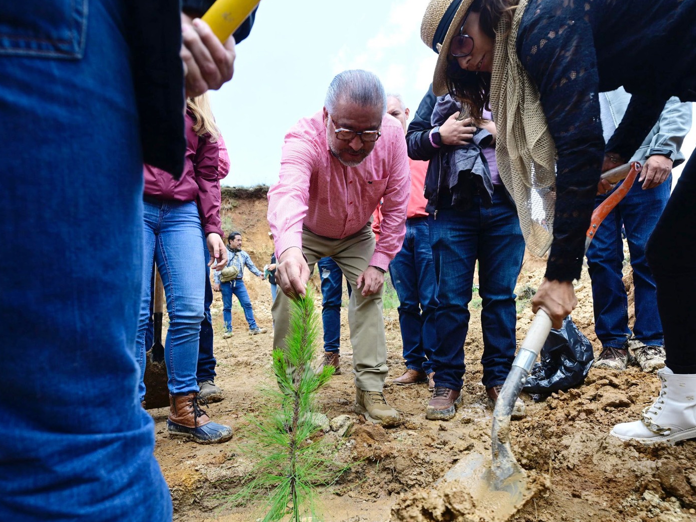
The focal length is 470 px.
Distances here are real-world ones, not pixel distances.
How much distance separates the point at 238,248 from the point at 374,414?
6.73 metres

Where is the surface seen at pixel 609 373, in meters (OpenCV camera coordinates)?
(1.49, 0.64, 2.63)

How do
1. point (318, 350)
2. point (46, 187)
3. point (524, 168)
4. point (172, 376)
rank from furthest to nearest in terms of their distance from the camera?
point (318, 350) → point (172, 376) → point (524, 168) → point (46, 187)

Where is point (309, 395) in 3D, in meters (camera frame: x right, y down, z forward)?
(-0.13, 0.44, 1.53)

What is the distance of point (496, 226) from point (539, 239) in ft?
2.94

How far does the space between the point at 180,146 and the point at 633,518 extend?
61.4 inches

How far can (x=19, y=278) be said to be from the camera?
0.54 meters

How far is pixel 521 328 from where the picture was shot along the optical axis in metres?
5.00

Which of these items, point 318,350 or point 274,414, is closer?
point 274,414

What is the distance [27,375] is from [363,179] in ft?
7.37

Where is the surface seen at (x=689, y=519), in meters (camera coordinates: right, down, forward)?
(0.96, 0.73, 1.30)

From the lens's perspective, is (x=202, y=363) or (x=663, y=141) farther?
(x=202, y=363)

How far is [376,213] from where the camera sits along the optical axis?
3.92m

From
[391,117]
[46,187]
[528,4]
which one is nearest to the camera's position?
[46,187]

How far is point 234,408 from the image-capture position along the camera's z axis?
3035mm

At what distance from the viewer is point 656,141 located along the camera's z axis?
101 inches

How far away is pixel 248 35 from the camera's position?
874 millimetres

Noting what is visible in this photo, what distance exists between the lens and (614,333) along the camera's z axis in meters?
2.92

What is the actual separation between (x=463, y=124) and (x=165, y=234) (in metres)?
1.66

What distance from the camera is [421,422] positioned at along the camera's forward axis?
246 centimetres

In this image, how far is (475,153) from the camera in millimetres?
2548

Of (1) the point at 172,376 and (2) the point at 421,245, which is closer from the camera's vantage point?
(1) the point at 172,376

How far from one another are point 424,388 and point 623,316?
1.38m
